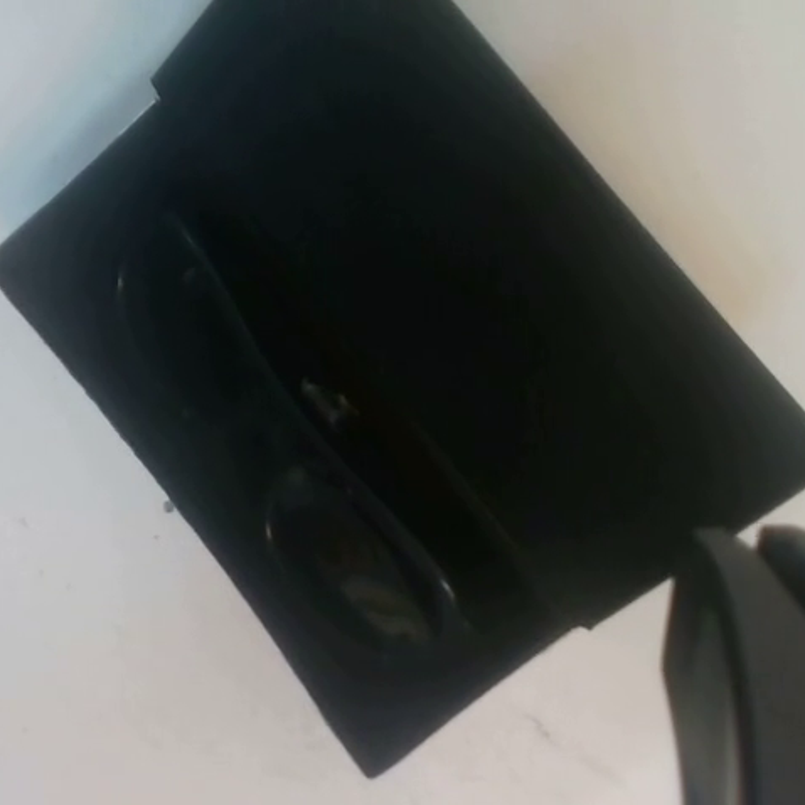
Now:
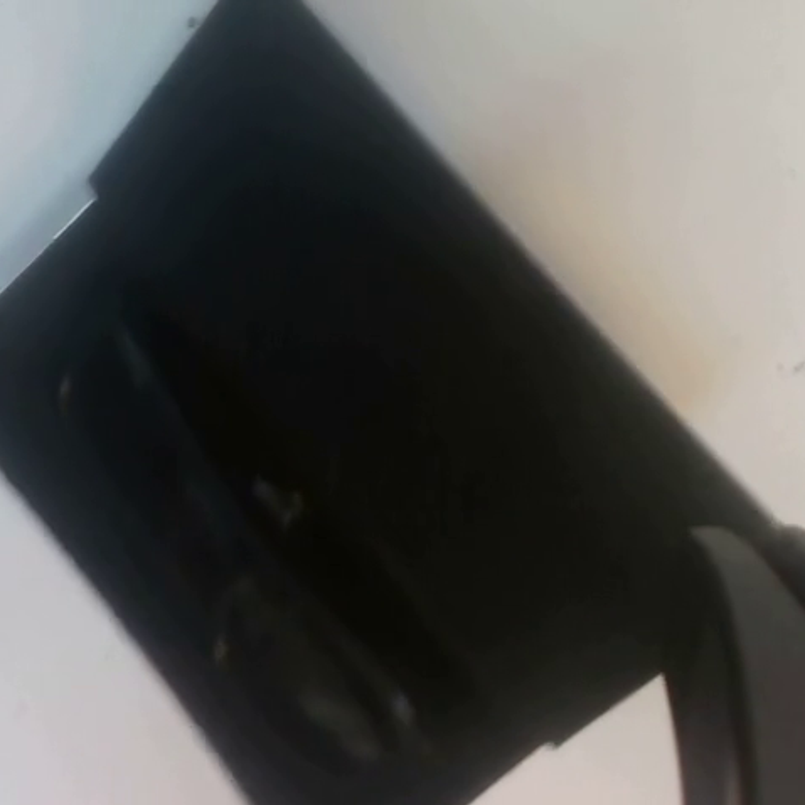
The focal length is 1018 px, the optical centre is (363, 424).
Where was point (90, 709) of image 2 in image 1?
[130, 599]
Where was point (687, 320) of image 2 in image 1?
[727, 244]
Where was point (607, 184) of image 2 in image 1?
[655, 109]
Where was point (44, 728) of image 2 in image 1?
[85, 615]
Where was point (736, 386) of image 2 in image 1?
[770, 308]
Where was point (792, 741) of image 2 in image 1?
on the gripper
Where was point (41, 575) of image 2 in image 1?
[86, 470]
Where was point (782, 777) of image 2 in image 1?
on the gripper
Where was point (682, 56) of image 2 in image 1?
out of view
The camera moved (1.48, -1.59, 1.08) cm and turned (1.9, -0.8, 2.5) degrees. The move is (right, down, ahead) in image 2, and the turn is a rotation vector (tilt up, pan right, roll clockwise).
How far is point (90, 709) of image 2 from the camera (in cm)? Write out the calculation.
Same point in image 1: (130, 599)
Lens distortion: small
Without the rotation = (130, 599) rotated by (-1.9, 0.8, -2.5) degrees = (152, 643)
Shift in y = 643 − 709 = -66 px
Pixels from centre = 643 − 424 = 219 px
Depth = (focal length × move down − pixels from centre × move ahead) / shift = (1018 × (-1.59) − 219 × 1.08) / (-66) = (-1618.62 − 236.52) / (-66) = -1855.14 / (-66) = 28.1 cm
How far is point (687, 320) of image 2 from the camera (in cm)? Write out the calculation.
Same point in image 1: (727, 244)
Lens distortion: small
Without the rotation = (727, 244) rotated by (-1.9, 0.8, -2.5) degrees = (734, 262)
Shift in y = 262 − 320 = -58 px
Pixels from centre = 262 − 424 = -162 px
Depth = (focal length × move down − pixels from centre × move ahead) / shift = (1018 × (-1.59) − (-162) × 1.08) / (-58) = (-1618.62 − (-174.96)) / (-58) = -1443.66 / (-58) = 24.9 cm
